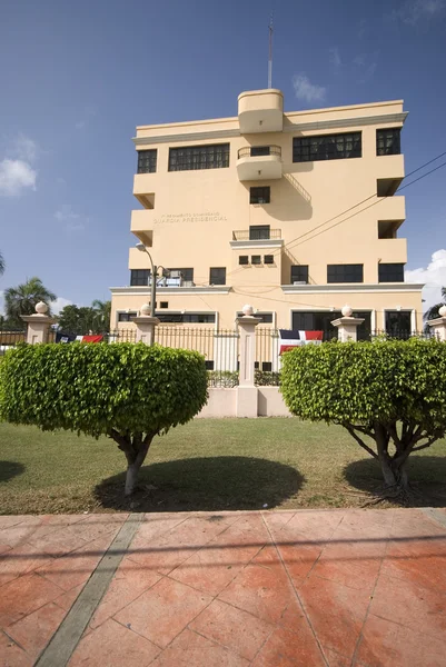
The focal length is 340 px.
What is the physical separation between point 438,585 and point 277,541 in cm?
119

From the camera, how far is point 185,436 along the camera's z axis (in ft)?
23.9

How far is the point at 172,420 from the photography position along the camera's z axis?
3955 mm

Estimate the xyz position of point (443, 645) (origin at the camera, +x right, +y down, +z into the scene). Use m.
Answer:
(1.23, 1.74, 1.87)

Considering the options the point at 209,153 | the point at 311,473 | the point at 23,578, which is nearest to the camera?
the point at 23,578

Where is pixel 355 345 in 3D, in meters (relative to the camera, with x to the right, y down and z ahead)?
(1.58, 0.14, 4.00)

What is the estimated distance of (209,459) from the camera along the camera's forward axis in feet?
18.6

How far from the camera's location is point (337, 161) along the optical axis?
2316 cm

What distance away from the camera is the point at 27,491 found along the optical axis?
426 centimetres

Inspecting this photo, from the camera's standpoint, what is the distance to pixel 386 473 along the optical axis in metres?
4.34

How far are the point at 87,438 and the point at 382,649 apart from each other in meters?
6.49

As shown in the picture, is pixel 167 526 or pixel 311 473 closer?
pixel 167 526

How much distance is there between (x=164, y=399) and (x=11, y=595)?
1945mm

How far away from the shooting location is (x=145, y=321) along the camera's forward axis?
29.6 ft

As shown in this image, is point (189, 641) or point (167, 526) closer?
point (189, 641)

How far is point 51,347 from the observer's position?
3.69 meters

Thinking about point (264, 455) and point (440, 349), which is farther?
point (264, 455)

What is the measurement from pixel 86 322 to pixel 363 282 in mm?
37317

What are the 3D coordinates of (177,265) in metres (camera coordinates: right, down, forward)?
(-3.36, -5.04, 24.70)

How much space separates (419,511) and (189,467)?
3132 mm

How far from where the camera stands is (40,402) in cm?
357

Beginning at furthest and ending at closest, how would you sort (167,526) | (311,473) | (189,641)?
1. (311,473)
2. (167,526)
3. (189,641)

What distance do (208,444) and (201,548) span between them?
3.82 m
